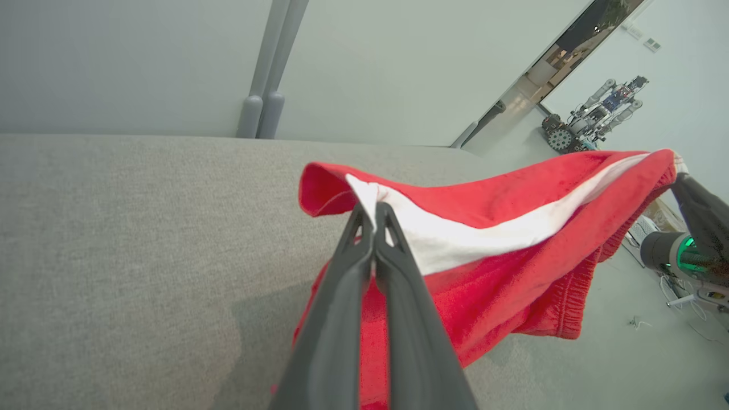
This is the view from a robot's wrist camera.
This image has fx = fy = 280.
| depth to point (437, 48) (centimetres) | 70.7 |
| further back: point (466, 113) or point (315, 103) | point (466, 113) |
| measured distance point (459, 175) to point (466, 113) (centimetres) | 63.2 |
